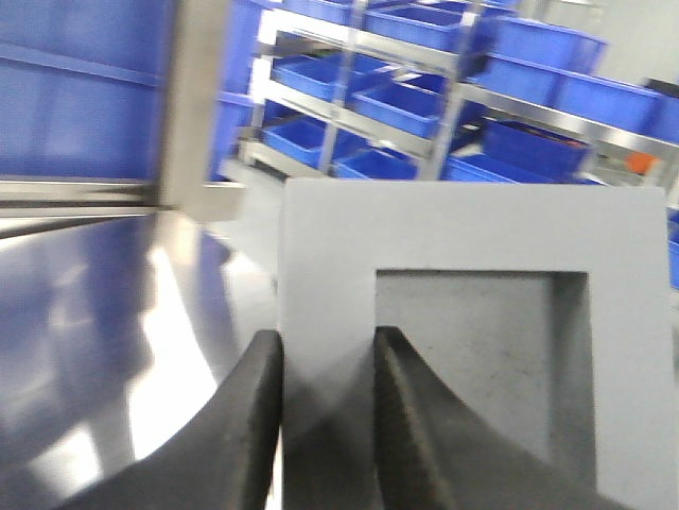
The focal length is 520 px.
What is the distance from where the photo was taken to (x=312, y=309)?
0.366 feet

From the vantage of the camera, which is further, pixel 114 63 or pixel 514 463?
pixel 114 63

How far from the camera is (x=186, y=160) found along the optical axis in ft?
2.411

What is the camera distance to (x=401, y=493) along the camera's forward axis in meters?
0.080

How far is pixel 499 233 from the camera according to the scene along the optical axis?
0.115 metres

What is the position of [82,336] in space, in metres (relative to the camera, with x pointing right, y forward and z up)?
(-0.218, 0.465, -0.091)

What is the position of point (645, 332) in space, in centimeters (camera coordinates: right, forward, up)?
(6.9, 11.6, -2.2)

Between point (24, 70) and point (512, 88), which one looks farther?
point (512, 88)

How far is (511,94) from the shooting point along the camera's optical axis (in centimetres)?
228.6

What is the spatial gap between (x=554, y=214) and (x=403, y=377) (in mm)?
53

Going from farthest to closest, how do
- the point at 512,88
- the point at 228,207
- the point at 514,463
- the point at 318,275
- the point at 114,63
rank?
the point at 512,88, the point at 228,207, the point at 114,63, the point at 318,275, the point at 514,463

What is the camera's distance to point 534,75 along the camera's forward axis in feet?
7.234

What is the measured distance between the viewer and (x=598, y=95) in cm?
206.5

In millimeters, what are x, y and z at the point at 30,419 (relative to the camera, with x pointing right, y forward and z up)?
(-213, 376, -133)

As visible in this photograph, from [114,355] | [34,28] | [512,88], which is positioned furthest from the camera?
[512,88]

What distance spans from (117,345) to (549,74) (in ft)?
7.076

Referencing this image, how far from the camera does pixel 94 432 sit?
37.6 cm

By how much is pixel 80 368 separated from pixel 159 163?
36.8 centimetres

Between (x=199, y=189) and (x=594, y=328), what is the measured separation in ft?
2.320

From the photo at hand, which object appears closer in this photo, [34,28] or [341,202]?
[341,202]

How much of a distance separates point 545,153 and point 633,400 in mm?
2723

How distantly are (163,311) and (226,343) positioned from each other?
0.252 feet

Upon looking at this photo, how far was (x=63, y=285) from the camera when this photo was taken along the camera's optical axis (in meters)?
0.532
